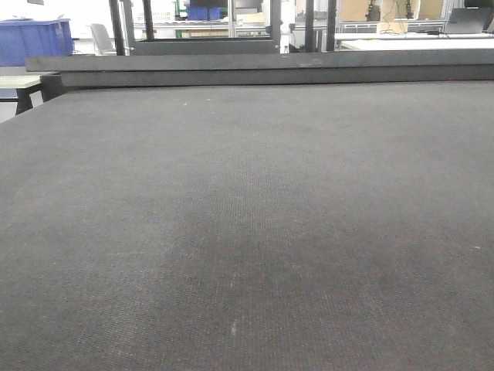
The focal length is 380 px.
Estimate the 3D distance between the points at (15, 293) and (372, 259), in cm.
27.8
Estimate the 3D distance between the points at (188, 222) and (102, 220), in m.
0.089
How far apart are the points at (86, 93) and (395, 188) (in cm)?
87.3
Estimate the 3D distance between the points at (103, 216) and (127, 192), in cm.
5.5
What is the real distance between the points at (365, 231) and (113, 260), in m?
0.225
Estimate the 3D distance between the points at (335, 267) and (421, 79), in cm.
85.4
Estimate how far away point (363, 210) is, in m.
0.389
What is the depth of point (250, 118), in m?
0.727
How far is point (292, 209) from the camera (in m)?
0.393
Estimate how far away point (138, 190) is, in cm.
43.9
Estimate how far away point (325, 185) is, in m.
0.446
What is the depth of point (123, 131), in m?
0.665
